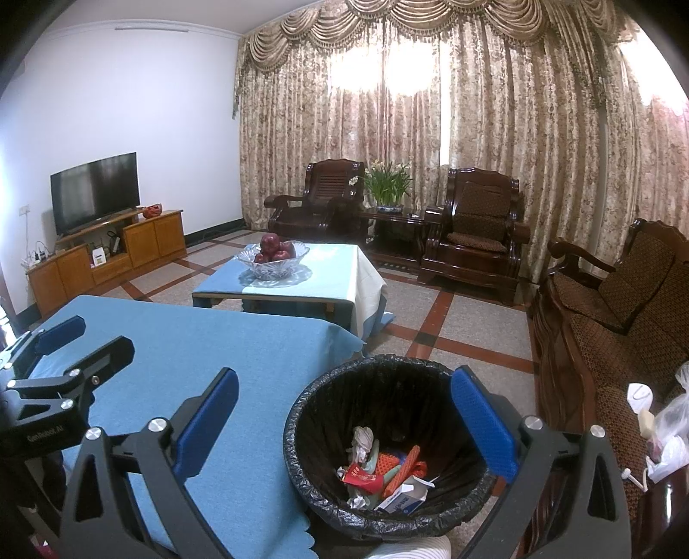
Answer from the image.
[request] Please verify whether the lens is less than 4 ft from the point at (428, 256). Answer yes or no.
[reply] no
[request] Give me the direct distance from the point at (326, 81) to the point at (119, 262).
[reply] roughly 10.6 ft
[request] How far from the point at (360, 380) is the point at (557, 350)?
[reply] roughly 3.3 ft
